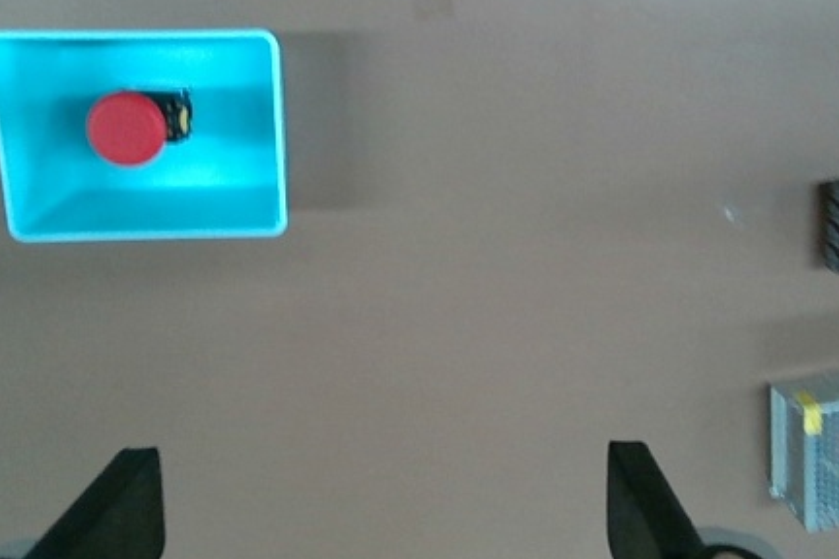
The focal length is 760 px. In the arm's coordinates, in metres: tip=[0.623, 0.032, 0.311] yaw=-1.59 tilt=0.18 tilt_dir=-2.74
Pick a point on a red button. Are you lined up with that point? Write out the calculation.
Red button: at (127, 129)
Spot straight below the gripper: (381, 151)
Offset right in the image ≈ -0.126 m
Offset up in the image ≈ 0.034 m
Image right, in the arm's axes = (cos(yaw), sin(yaw)) = (cos(-1.59), sin(-1.59)) = (-0.019, -1.000)
Image up, in the arm's axes = (-sin(yaw), cos(yaw)) = (1.000, -0.019)
Move = offset right × image right + offset up × image up = -0.126 × (-0.019, -1.000) + 0.034 × (1.000, -0.019) = (0.036, 0.125) m
New position = tip + move = (0.623, 0.032) + (0.036, 0.125) = (0.659, 0.157) m
Distance to move = √(0.036² + 0.125²) = 0.130 m
Lined up (within 0.02 m)? 0.130 ≥ 0.02, so no
